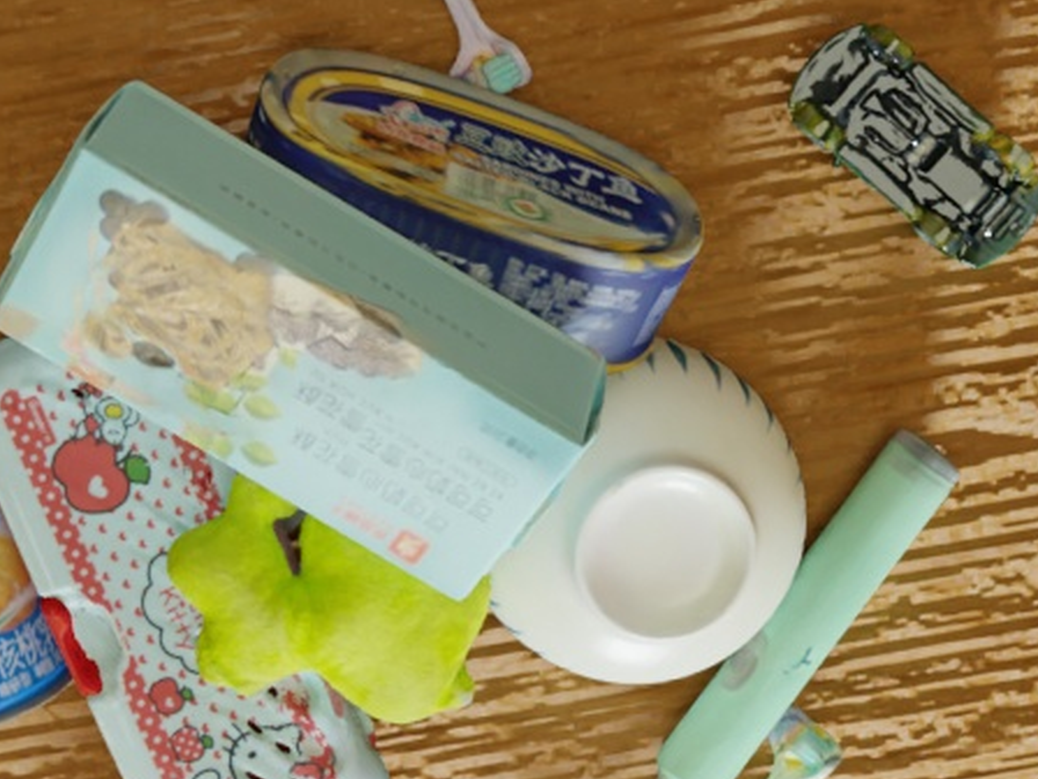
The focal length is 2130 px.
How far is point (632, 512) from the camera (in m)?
0.664
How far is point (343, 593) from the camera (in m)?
0.661
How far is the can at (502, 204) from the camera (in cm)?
67.4
